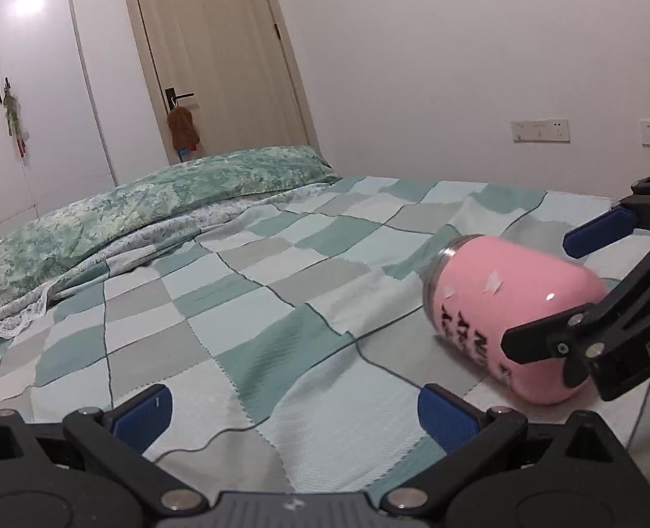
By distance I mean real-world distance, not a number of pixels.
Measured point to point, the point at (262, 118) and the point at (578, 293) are 2.20 m apart.
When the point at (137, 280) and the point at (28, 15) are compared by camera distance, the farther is the point at (28, 15).
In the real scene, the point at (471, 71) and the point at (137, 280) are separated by 1.50 m, point to point.
